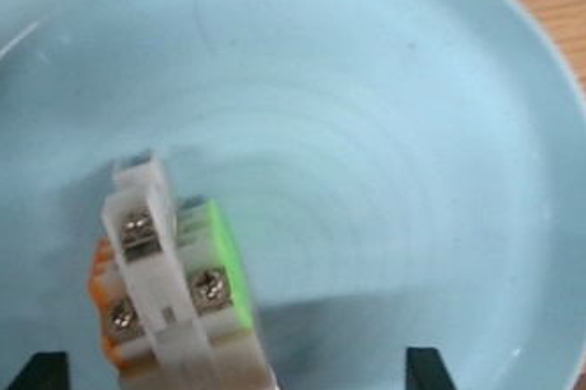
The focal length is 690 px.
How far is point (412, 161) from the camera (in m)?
0.186
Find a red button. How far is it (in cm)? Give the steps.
Position in the image: (182, 341)
Edges: (107, 356), (253, 312)
Span in the image = √((253 - 107)² + (356 - 312)²) = 152 px
Actual span ≈ 3.1 cm
Distance = focal length × actual span / span in the image = 690 × 3.1 / 152 = 14.1 cm
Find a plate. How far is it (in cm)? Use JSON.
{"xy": [383, 75], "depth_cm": 17.7}
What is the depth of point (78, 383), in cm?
18.0
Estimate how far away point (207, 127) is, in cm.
17.1
